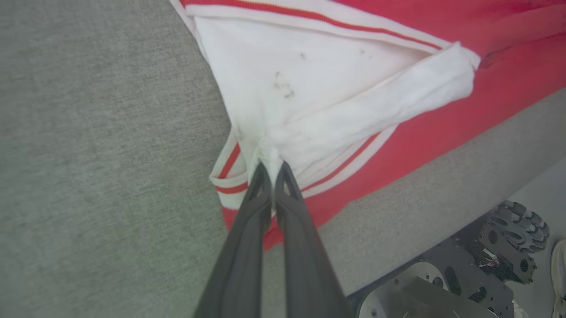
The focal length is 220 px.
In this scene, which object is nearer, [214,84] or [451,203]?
[214,84]

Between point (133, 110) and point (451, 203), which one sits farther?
point (451, 203)

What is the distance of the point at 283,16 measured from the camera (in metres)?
0.12

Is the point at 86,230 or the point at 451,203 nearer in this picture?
the point at 86,230

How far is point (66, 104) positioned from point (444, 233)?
24.8 centimetres

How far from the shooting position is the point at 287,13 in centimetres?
12.3

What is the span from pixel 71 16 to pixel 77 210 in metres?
0.10

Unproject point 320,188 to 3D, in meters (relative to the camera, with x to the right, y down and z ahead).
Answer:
(0.022, 0.022, 0.123)

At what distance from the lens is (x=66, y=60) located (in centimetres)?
10.5

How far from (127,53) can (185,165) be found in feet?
0.22

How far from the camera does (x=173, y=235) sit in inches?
4.37

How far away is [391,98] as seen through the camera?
11.6 centimetres

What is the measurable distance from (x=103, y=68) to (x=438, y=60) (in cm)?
17.8

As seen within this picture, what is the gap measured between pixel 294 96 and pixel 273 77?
0.051 ft

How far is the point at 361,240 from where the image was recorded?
13.7 centimetres

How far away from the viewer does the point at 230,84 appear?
0.12 metres

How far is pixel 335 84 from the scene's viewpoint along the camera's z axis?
4.91 inches

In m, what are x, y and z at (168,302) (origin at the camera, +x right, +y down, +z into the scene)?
(-0.060, 0.080, 0.110)

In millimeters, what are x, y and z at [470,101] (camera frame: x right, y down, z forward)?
(137, -36, 152)

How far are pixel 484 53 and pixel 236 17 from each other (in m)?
0.18

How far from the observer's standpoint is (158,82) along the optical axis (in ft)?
0.37
